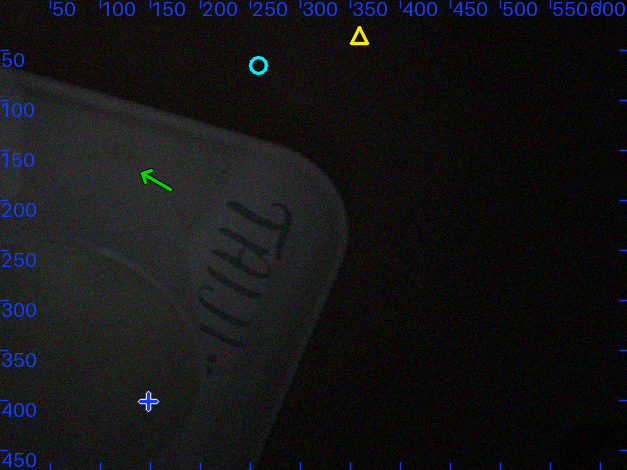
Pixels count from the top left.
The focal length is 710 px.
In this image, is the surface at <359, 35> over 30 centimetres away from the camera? no
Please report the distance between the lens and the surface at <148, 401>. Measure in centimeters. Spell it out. nineteen centimetres
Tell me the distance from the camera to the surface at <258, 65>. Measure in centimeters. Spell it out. twenty-three centimetres
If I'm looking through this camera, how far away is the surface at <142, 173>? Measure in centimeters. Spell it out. twenty-four centimetres
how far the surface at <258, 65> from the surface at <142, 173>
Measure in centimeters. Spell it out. five centimetres
